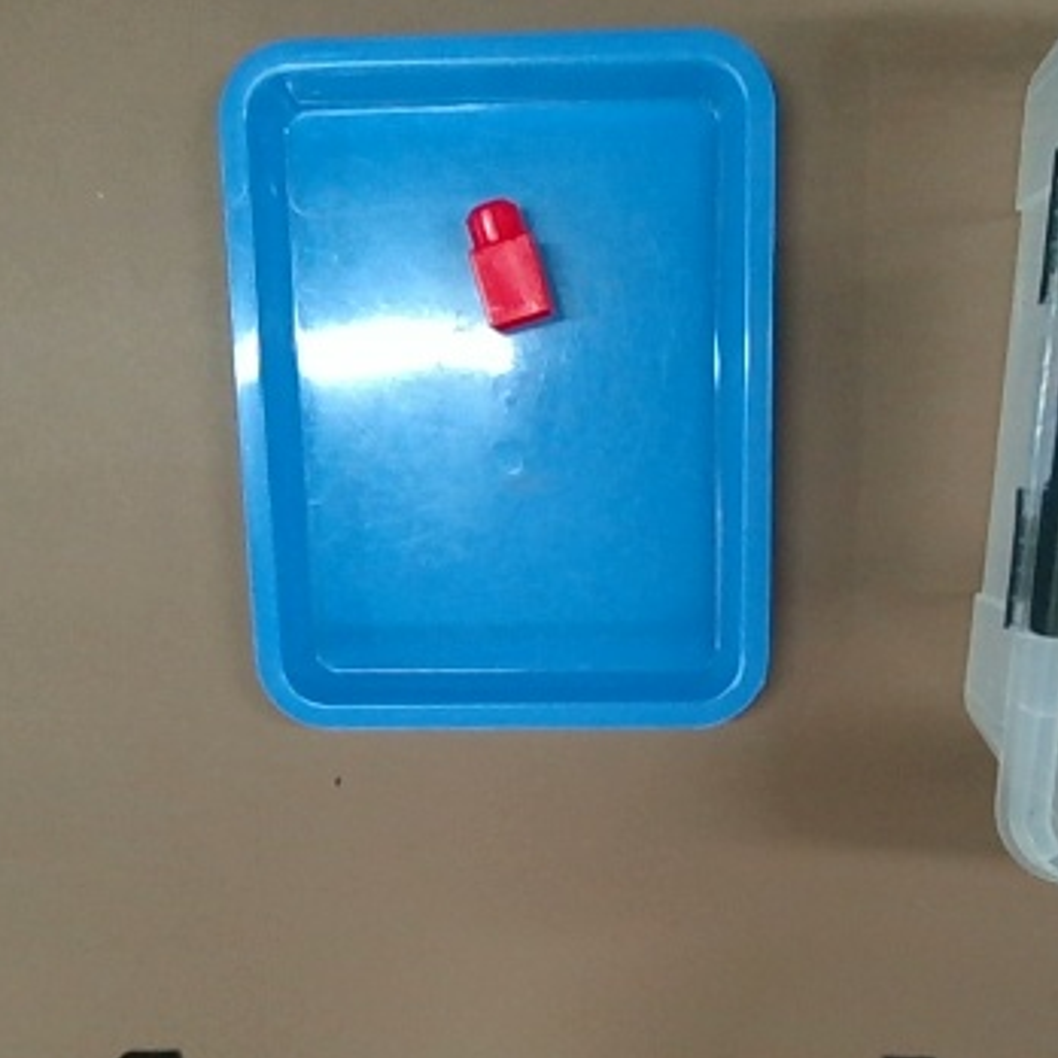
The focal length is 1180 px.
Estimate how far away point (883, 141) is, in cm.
57.5
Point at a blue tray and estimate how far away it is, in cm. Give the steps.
Location: (512, 530)
Edge pixels: (497, 38), (497, 725)
Size in pixels = 725 − 38 = 687 px
True size ≈ 33.1 cm
Distance = focal length × true size / size in pixels = 1180 × 33.1 / 687 = 56.9 cm
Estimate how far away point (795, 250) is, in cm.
58.6
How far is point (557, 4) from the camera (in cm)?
56.7
